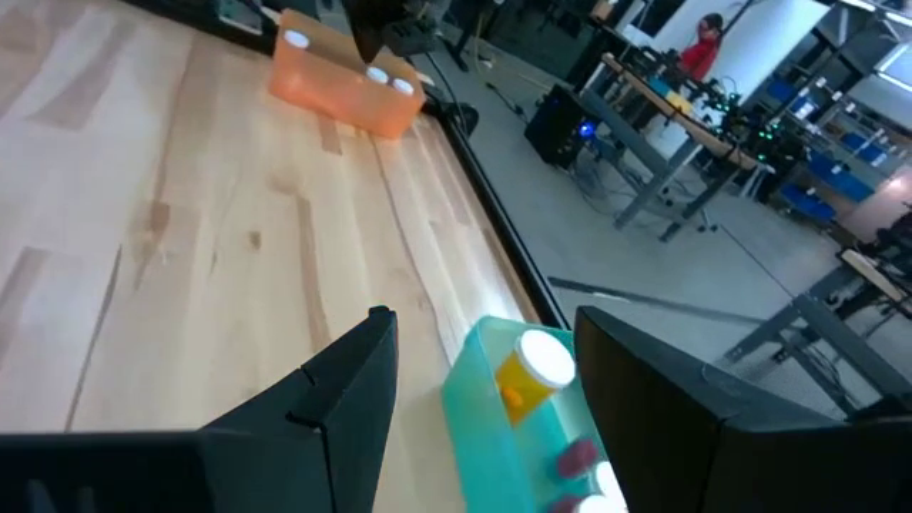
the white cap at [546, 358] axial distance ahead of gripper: 19 cm
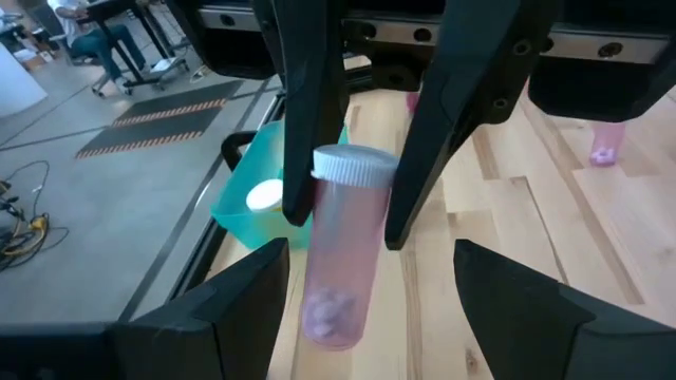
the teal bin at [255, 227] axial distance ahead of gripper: 23 cm
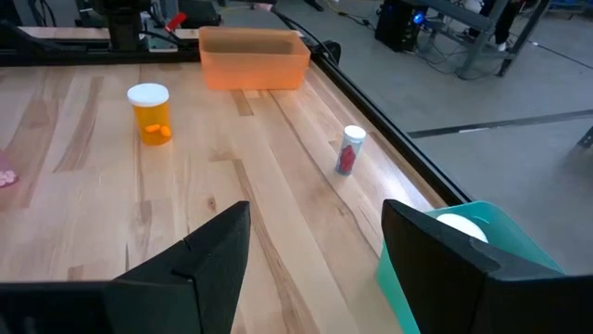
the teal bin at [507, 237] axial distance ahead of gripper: 14 cm
